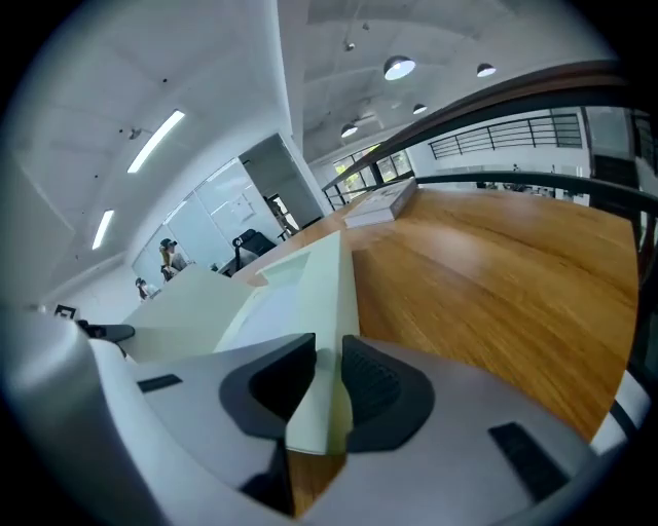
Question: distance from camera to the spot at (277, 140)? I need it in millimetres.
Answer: About 2632 mm.

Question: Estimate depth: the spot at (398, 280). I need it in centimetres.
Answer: About 19.8 cm.

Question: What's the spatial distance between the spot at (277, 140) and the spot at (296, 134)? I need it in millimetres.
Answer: About 601 mm.

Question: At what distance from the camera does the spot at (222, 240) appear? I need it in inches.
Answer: About 107.3 in.

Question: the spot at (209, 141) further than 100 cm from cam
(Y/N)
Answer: Y.

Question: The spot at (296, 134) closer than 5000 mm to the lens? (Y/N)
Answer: Y.

